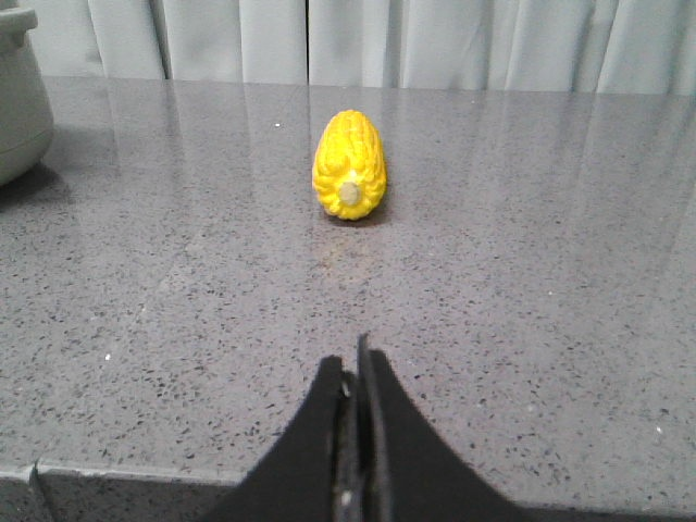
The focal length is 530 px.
[INFO] more distant of the corn @ (349, 165) / the surface at (23, 377): the corn @ (349, 165)
[INFO] estimated depth of the pot @ (19, 97): 364 millimetres
[INFO] direct distance the pot @ (19, 97)–the surface at (263, 504): 389 millimetres
